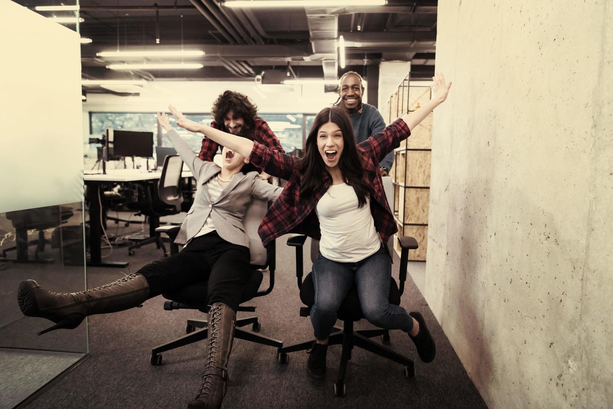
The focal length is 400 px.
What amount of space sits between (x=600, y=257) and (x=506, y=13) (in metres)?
1.04

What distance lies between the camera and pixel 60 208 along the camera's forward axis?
2.06 meters

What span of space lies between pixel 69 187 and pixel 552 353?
2212 millimetres

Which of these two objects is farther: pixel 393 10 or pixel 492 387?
pixel 393 10

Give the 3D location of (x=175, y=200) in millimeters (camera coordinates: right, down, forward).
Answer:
(-1432, -48, 4395)

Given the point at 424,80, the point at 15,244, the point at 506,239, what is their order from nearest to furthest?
the point at 506,239, the point at 15,244, the point at 424,80

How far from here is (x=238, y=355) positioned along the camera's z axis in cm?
216

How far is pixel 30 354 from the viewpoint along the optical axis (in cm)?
191

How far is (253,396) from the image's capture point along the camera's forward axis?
177 cm

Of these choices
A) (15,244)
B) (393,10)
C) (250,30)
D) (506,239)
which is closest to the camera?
(506,239)

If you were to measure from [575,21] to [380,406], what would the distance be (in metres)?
1.55

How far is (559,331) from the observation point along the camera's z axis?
3.83ft

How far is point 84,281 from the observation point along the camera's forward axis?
2.19 meters

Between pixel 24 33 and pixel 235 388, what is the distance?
1.82 metres

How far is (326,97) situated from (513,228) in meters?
9.84

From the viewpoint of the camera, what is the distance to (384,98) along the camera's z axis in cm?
895

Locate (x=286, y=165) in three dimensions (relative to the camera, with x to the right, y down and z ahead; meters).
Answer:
(-0.10, -0.19, 1.94)

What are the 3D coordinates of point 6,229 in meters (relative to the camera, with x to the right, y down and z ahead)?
(-1.31, 0.11, 1.76)

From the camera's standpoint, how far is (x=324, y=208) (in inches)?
72.7

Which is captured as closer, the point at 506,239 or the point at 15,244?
the point at 506,239

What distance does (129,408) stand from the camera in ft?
5.48

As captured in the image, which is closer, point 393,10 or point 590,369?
point 590,369

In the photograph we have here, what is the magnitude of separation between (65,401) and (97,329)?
783 millimetres
